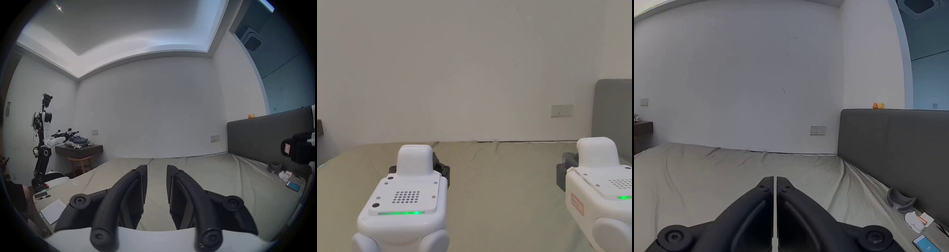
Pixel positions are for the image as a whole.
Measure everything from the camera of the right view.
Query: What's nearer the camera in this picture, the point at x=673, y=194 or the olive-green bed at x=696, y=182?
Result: The point at x=673, y=194.
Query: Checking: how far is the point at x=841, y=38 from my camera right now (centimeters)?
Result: 147.5 centimeters.
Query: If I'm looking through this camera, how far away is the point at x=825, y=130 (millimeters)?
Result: 1551 millimeters.
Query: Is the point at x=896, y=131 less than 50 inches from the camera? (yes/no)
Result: Yes.
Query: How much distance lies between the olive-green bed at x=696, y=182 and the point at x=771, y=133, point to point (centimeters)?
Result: 90.6 centimeters.
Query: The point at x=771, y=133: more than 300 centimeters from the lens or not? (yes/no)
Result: No.
